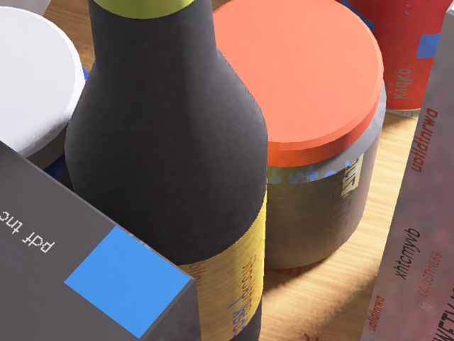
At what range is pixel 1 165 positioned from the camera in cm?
24.5

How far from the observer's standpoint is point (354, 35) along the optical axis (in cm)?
38.2

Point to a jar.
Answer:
(308,116)

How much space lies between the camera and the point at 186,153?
0.920 ft

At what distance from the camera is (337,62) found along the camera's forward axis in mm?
376

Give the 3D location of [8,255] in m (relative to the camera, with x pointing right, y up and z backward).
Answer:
(-0.048, -0.019, -0.233)

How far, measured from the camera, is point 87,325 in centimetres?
22.5

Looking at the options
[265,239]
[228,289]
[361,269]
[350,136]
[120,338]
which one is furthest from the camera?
[361,269]

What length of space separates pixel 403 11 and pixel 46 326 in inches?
9.44

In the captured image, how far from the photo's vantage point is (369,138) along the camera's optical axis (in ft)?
1.253

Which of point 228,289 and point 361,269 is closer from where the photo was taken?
point 228,289

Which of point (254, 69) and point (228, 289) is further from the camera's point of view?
point (254, 69)

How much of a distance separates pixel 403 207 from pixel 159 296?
0.106 metres

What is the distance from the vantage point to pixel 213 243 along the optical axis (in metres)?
0.311

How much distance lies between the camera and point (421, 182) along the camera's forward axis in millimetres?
294

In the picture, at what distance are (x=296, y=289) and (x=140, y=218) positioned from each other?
15.6 centimetres

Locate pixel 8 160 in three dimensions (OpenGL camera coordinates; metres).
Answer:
(-0.051, 0.002, -0.245)

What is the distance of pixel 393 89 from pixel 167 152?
206 mm
